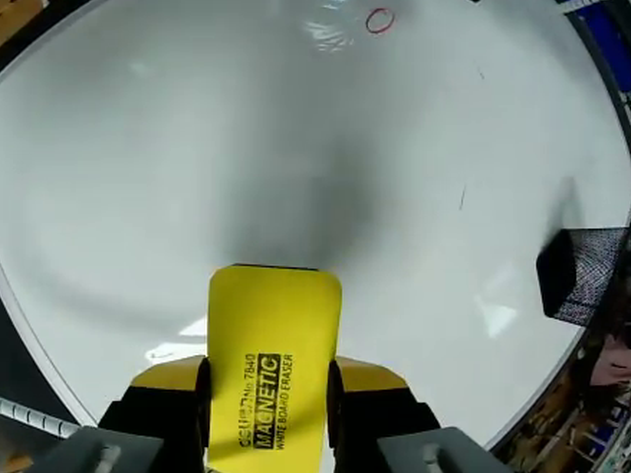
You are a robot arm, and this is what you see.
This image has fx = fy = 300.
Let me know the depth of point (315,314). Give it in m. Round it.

0.11

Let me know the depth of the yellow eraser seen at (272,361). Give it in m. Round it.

0.10

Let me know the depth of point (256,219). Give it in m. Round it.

0.18

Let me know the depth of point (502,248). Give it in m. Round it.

0.23

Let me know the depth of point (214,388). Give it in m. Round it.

0.10

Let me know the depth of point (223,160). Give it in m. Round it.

0.18

